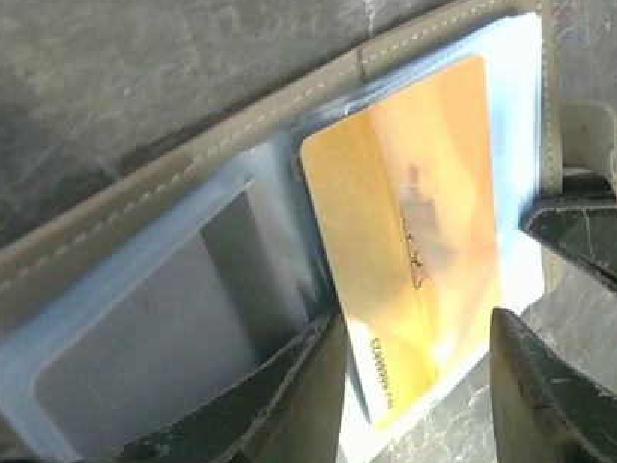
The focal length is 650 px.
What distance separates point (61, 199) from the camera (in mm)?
111

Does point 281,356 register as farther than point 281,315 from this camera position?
No

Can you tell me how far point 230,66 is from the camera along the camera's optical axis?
122mm

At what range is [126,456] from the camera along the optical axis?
0.075 metres

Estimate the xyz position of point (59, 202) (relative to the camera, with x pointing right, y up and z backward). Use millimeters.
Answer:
(-39, 5, -111)

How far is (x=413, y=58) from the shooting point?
0.146m

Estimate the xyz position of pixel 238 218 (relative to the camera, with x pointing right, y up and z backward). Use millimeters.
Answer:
(-13, 2, -128)

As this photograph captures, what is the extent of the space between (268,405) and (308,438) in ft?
0.046

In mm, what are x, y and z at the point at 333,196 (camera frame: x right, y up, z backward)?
(6, 7, -138)

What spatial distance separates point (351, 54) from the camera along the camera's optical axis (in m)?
0.137

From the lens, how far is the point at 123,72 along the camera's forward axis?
11.1 centimetres

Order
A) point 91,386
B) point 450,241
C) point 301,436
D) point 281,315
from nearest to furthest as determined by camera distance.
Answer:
point 301,436, point 91,386, point 281,315, point 450,241

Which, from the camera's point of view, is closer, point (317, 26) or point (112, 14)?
point (112, 14)

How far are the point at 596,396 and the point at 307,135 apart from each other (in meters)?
0.075

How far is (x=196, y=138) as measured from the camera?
121 mm

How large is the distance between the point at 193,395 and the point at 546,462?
7.6 centimetres

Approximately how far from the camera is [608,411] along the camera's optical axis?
8.2cm

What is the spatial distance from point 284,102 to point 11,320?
60 millimetres

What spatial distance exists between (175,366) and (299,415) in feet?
0.127

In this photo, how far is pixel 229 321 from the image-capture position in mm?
133

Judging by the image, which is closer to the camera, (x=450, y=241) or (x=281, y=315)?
(x=281, y=315)

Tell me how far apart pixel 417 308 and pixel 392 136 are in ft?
0.155

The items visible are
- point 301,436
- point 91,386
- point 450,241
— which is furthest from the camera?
point 450,241
